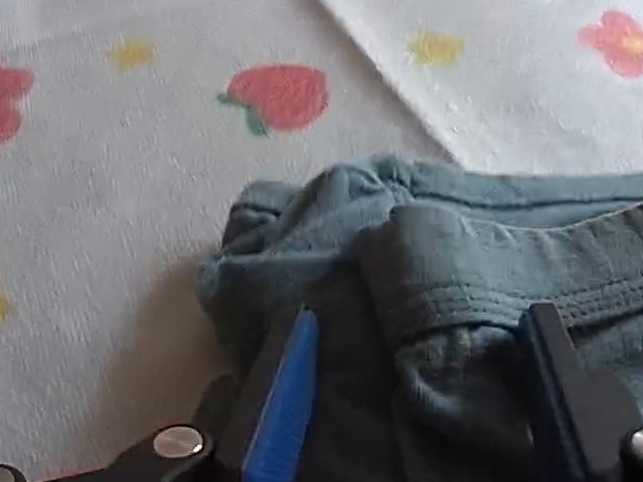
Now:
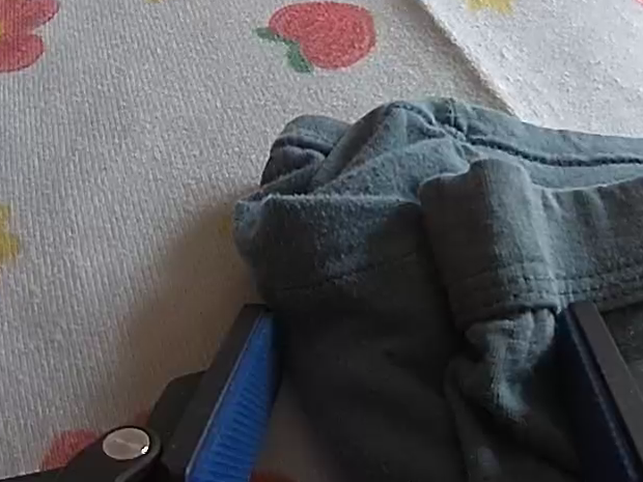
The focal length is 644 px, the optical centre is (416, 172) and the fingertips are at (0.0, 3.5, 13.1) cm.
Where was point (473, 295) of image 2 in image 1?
[406, 333]
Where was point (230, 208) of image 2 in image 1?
[195, 268]
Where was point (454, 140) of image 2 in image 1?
[395, 195]
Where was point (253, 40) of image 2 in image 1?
[214, 106]
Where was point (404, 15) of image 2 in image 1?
[355, 72]
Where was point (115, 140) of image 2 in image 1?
[90, 207]
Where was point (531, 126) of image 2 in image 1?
[473, 174]
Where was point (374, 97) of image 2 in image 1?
[327, 155]
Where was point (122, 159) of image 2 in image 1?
[98, 224]
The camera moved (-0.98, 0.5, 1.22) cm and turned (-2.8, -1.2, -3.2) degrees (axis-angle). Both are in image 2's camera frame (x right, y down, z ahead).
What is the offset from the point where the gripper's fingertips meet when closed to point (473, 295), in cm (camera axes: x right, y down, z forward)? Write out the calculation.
Match in image 1: (406, 333)
Lens distortion: small
With the camera's turn undone = (406, 333) rotated by (2.8, 1.2, 3.2) degrees = (412, 299)
Shift in x = 412 - 473 = -61 px
Pixels from centre = 412 - 416 = -4 px
Depth = (focal length * move right - pixels from centre * move ahead) / shift = (644 * (-0.98) - (-4) * 1.22) / (-61) = (-631.12 - (-4.88)) / (-61) = -626.24 / (-61) = 10.3 cm
Right of the camera = (x - centre x) * depth / focal length = (473 - 416) * 10.3 / 644 = 0.9 cm
Down from the camera = (y - centre y) * depth / focal length = (295 - 172) * 10.3 / 644 = 2.0 cm
From the fingertips = (right, down, depth) - fingertips = (0.9, 2.0, 10.3) - (0.0, 3.5, 13.1) = (0.9, -1.5, -2.8) cm
Between the fingers? no
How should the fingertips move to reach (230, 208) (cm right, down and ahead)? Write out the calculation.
Match in image 1: (195, 268)
Lens distortion: too large to triangulate
Estimated depth ~ 13.9 cm
Right of the camera = (x - centre x) * depth / focal length = (230 - 416) * 13.9 / 644 = -4.0 cm
Down from the camera = (y - centre y) * depth / focal length = (208 - 172) * 13.9 / 644 = 0.8 cm
From the fingertips = (right, down, depth) - fingertips = (-4.0, 0.8, 13.9) - (0.0, 3.5, 13.1) = (-4.0, -2.7, 0.8) cm
Between the fingers? no
